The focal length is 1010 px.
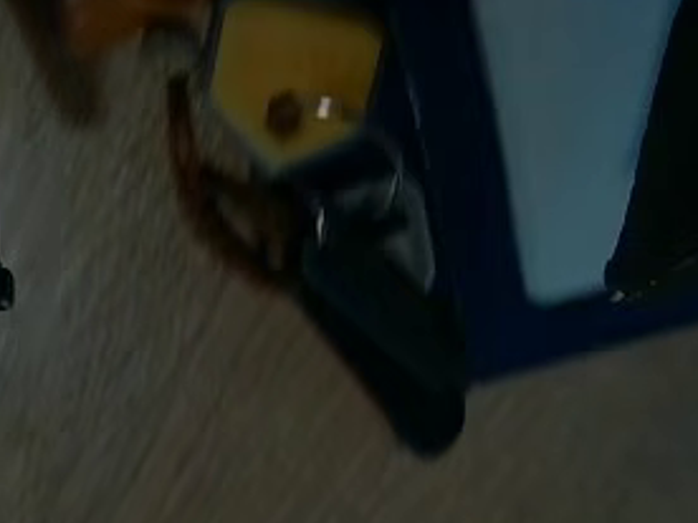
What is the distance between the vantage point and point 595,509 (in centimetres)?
17.6

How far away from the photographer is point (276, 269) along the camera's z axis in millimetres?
137

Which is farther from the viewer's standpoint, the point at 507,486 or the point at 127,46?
the point at 507,486

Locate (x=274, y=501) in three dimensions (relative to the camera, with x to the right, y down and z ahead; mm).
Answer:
(-12, 40, 165)

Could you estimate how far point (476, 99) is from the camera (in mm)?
134

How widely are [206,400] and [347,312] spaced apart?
0.104 feet

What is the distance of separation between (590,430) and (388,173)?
0.061m

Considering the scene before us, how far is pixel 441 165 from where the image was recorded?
13.7 centimetres

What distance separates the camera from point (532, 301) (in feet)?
0.482

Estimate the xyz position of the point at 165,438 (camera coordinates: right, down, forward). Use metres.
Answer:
(-0.029, 0.028, 0.156)

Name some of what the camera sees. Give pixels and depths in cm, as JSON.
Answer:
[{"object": "keys", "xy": [264, 112], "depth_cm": 12.4}]

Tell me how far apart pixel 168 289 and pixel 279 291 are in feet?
0.053

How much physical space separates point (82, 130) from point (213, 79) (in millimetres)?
22

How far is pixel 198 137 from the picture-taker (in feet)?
0.434

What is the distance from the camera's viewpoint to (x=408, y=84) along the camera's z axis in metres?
0.131

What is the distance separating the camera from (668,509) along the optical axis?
0.178 meters
